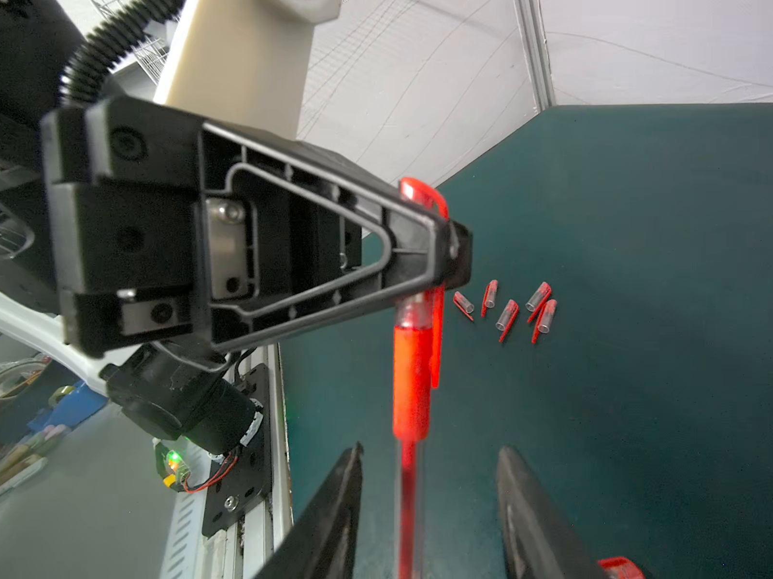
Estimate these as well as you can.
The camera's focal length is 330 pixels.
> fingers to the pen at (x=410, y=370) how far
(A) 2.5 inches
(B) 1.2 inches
(B) 1.2 inches
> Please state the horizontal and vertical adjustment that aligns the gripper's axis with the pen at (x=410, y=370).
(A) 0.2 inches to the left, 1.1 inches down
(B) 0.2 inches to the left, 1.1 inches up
(B) 0.2 inches to the left, 1.1 inches up
